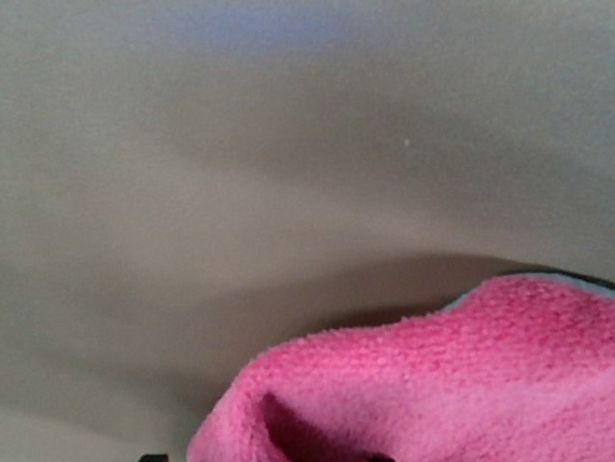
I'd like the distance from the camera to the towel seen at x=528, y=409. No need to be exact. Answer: 136 millimeters
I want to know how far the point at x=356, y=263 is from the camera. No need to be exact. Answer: 147 millimeters
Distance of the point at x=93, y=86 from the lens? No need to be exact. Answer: 133 millimeters
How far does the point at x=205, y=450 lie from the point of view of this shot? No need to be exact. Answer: 141 millimeters
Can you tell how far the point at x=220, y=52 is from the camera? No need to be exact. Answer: 128 millimeters
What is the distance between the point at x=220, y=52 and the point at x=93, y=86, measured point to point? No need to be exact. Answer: 31 millimeters
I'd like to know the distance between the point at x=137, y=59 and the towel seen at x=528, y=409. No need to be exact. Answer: 123 millimeters
